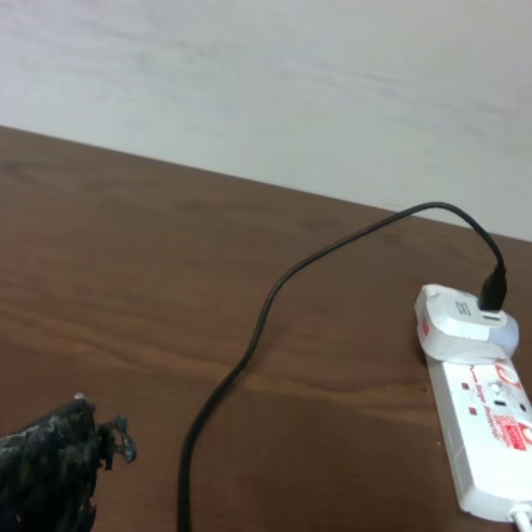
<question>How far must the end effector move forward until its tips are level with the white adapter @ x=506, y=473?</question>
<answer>Roughly 13.0 cm.</answer>
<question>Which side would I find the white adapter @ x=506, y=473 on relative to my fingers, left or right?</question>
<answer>Right, that's it.</answer>
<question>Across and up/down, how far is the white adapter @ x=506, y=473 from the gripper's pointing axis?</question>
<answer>It's 10.3 cm right and 15.5 cm down in the gripper's frame.</answer>
